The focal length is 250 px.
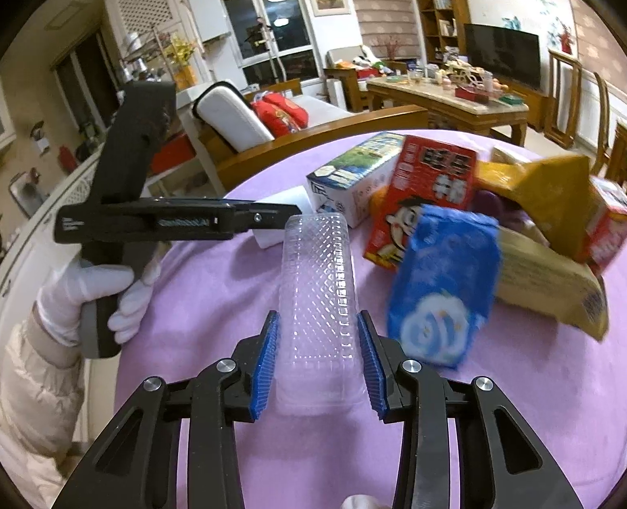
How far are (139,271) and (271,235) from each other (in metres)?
0.12

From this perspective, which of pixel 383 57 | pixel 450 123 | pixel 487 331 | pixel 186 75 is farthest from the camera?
pixel 383 57

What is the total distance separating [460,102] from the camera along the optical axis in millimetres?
1227

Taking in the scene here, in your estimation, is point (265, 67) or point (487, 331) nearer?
point (487, 331)

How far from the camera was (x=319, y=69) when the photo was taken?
2.85 m

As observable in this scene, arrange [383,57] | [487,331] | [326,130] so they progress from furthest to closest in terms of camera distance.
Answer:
[383,57] > [326,130] > [487,331]

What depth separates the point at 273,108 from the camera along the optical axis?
1.10 meters

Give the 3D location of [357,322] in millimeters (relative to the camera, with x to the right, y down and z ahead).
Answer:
(20, 31, 111)

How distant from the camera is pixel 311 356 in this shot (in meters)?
0.10

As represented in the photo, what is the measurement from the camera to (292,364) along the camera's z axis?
0.10 m

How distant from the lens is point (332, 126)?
30.54 inches

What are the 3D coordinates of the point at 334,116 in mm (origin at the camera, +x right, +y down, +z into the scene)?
(143, -980, 1583)

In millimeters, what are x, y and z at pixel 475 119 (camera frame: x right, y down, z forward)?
(998, -847, 1136)

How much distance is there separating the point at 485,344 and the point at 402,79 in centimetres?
257.0

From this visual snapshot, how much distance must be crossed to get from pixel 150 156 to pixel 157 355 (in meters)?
0.15

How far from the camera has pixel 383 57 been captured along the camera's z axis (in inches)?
108.54

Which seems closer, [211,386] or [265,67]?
[211,386]

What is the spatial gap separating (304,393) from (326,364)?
1.9 centimetres

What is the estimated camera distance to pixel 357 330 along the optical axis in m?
0.11

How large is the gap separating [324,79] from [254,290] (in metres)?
3.65

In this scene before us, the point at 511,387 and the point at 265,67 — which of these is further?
the point at 265,67

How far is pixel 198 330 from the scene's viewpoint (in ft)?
0.60

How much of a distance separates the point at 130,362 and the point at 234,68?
3.53m
